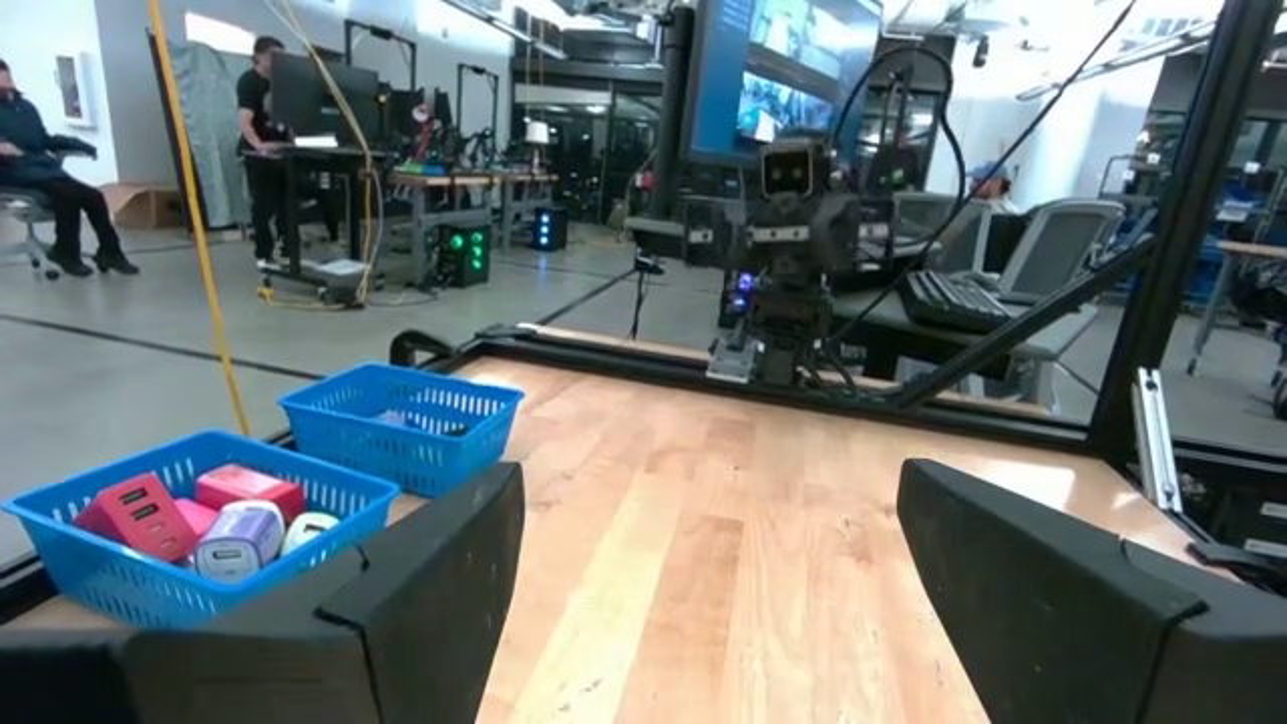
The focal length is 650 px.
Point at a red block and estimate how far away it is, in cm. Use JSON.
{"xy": [230, 483], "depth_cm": 36.8}
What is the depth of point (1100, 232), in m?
1.65
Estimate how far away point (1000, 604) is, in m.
0.08
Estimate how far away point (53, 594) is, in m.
0.34
